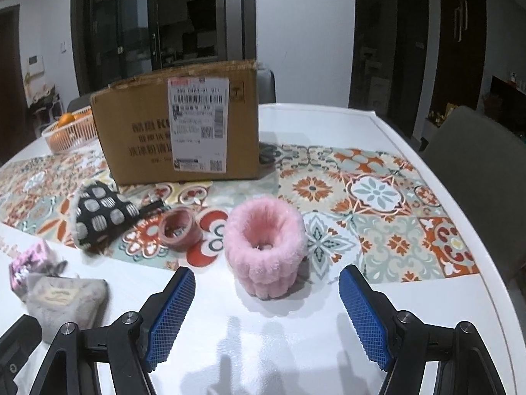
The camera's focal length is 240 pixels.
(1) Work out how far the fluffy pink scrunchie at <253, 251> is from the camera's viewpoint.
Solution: 6.3 in
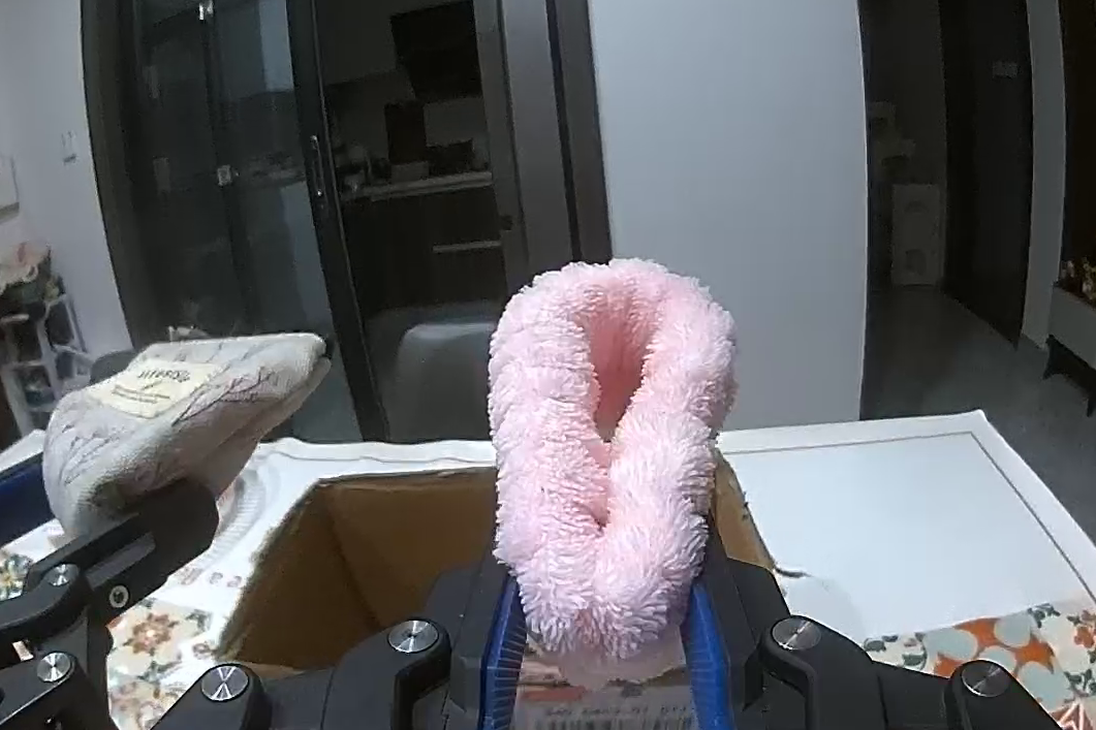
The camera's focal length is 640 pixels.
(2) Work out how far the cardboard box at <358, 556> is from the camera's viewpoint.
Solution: 13.7 in
